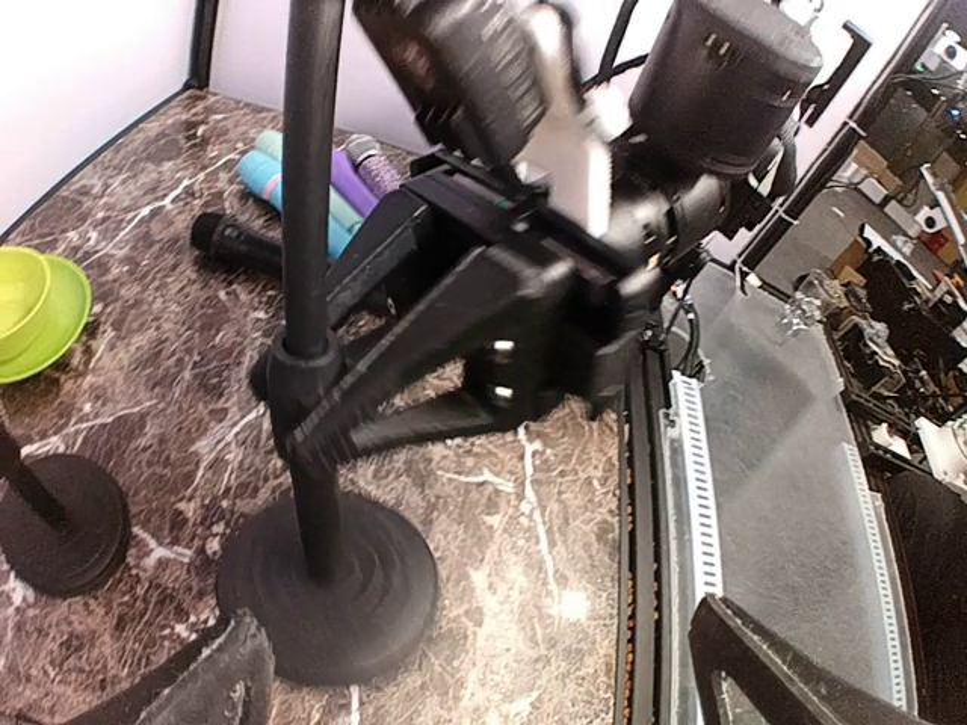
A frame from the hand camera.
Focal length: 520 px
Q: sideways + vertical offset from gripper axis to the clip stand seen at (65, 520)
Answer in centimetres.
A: 28.5 centimetres left / 12.3 centimetres down
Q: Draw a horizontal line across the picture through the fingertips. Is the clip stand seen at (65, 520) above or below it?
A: above
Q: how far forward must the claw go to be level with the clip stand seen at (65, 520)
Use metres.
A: about 0.142 metres
